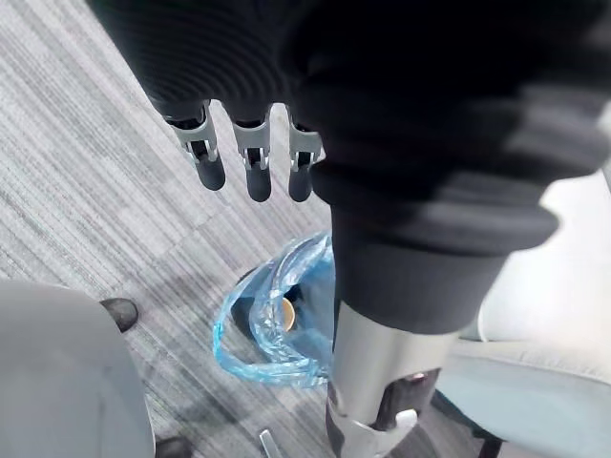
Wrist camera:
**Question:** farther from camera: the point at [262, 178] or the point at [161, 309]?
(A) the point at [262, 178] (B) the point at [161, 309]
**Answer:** (B)

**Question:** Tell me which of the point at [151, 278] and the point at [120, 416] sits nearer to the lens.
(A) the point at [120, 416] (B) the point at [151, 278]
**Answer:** (A)

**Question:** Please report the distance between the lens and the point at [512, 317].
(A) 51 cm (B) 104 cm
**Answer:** (A)

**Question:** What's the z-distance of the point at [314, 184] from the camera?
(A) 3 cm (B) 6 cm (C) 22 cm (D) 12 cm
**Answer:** (B)

